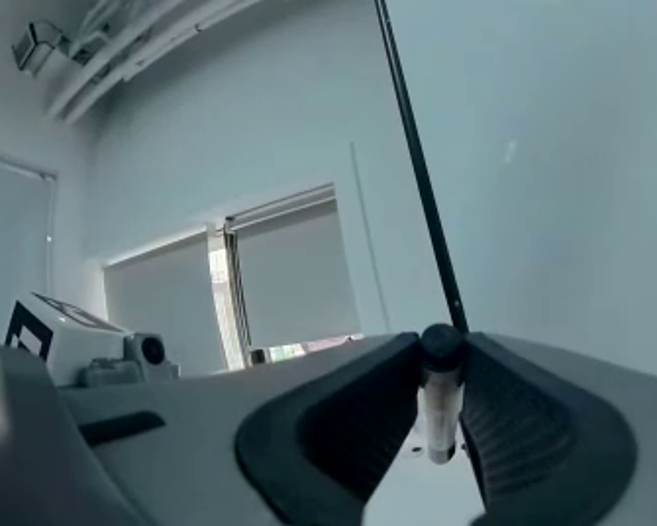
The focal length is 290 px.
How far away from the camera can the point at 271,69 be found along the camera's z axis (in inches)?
55.66

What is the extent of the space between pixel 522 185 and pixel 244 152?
151.8 centimetres

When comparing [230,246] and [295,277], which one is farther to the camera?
[230,246]

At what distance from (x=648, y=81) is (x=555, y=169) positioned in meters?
0.080

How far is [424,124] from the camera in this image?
26.3 centimetres

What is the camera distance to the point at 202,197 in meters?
1.634

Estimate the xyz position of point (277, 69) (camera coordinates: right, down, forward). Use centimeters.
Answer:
(-32.7, -97.0, 139.5)

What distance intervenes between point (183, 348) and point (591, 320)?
6.737ft

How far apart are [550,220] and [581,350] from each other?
0.093m

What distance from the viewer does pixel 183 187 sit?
5.634 feet

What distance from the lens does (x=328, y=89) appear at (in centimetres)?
125.5

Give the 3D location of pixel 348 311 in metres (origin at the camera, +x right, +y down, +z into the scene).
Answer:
(0.081, 0.212, 1.356)

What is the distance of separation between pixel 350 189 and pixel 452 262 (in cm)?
97.4

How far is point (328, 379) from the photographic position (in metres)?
0.080

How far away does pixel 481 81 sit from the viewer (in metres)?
0.185

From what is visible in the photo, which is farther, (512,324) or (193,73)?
(193,73)

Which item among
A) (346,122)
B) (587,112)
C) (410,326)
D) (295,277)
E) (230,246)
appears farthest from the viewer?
(230,246)

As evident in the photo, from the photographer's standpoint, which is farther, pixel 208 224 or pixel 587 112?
pixel 208 224

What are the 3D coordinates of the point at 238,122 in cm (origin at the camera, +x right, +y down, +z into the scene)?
(-51.1, -70.3, 151.1)

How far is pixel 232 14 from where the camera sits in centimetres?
135.8

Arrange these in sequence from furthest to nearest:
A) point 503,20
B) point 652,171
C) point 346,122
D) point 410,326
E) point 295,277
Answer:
point 295,277
point 346,122
point 410,326
point 503,20
point 652,171

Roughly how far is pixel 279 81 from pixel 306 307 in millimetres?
1116

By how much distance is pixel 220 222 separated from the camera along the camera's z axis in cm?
167.0
